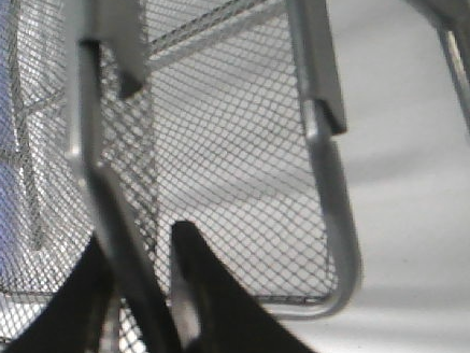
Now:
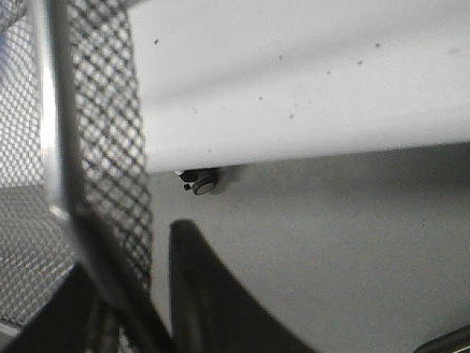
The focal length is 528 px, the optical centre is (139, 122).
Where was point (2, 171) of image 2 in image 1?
out of view
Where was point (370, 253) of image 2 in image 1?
out of view
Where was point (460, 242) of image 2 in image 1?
out of view
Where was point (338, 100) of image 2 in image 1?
out of view
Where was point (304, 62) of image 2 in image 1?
out of view
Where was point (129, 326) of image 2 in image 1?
on the gripper
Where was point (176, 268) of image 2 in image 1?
on the gripper
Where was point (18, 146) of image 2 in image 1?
out of view
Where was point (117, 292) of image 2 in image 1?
on the gripper
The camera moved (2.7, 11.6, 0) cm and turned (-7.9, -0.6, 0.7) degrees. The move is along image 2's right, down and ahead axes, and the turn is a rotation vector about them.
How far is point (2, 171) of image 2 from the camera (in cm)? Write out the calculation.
In image 1: out of view, so can't triangulate
Estimated depth ≈ 23.6 cm
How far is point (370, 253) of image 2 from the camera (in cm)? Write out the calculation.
In image 1: out of view, so can't triangulate
Estimated depth ≈ 91.2 cm
